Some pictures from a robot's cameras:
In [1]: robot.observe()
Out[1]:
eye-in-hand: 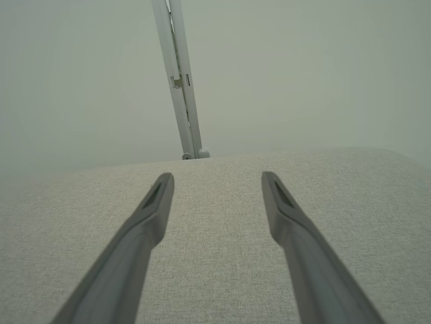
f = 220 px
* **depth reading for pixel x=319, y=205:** 12.4 inches
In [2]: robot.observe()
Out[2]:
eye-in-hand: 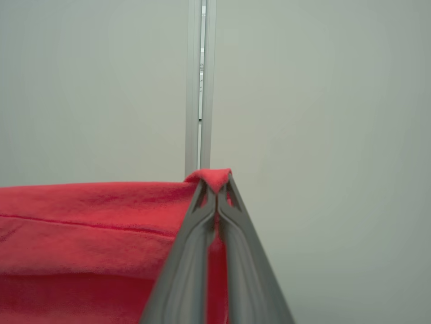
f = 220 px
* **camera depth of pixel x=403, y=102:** 22.6 inches
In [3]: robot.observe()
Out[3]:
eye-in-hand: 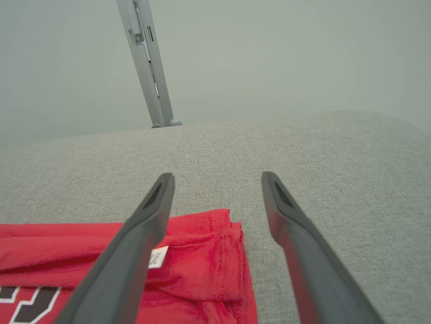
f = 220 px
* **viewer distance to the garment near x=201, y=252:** 6.3 inches
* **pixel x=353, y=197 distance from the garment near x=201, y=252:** 6.1 inches
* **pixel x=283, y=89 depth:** 25.6 inches
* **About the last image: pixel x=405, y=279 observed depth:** 6.0 inches
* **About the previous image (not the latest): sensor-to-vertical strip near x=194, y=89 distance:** 25.5 inches
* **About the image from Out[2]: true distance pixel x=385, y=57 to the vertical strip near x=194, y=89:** 20.1 inches
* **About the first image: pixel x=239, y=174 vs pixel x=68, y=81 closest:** pixel x=239, y=174
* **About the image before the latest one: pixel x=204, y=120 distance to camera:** 25.9 inches
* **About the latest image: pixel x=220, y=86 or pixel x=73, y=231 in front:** pixel x=73, y=231
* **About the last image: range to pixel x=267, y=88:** 25.5 inches
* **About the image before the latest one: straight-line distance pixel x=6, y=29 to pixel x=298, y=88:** 38.6 inches
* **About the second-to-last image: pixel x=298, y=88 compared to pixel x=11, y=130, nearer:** pixel x=298, y=88
